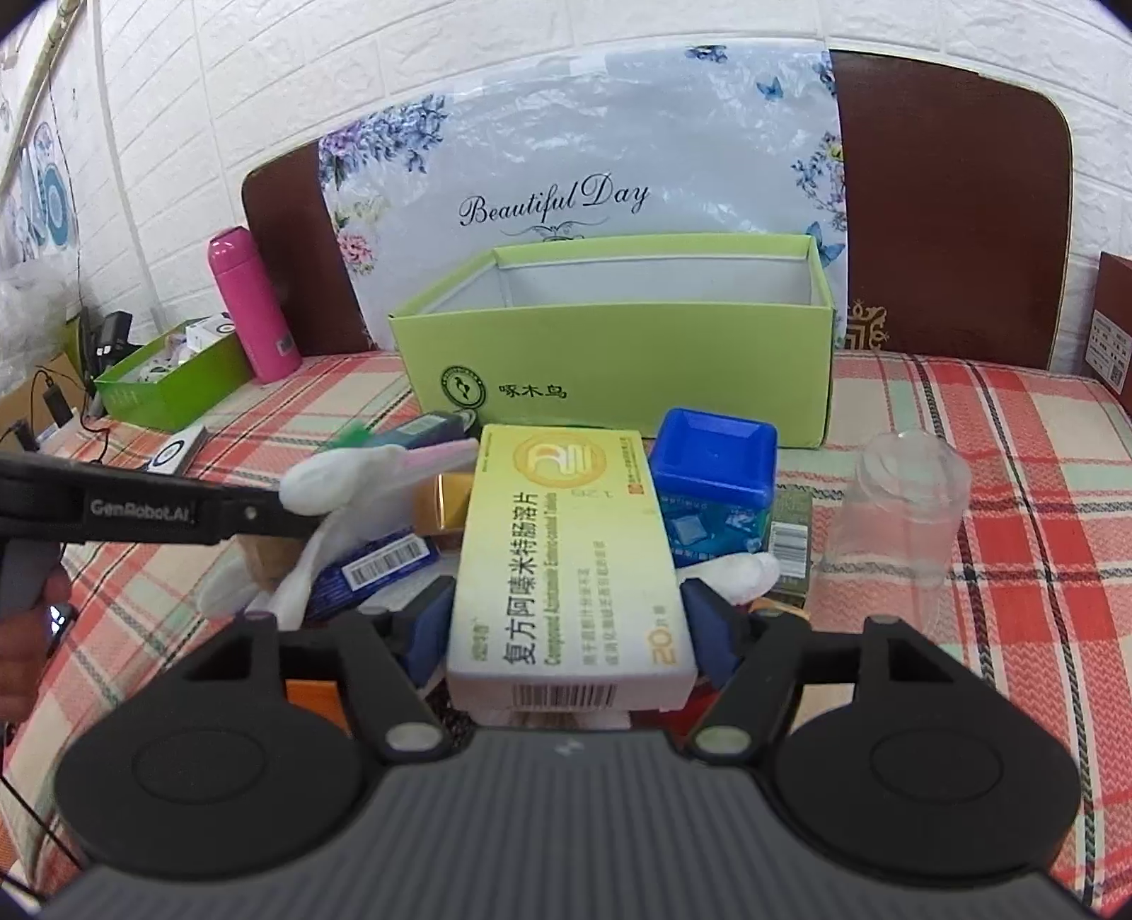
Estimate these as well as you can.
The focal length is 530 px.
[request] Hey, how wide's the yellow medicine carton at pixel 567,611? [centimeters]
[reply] 5.7cm
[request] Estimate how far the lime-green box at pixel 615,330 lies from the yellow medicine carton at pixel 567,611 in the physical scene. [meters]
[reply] 0.194m
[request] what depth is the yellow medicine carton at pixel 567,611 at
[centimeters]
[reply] 12.4cm
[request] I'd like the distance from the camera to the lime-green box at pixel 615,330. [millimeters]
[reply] 283mm
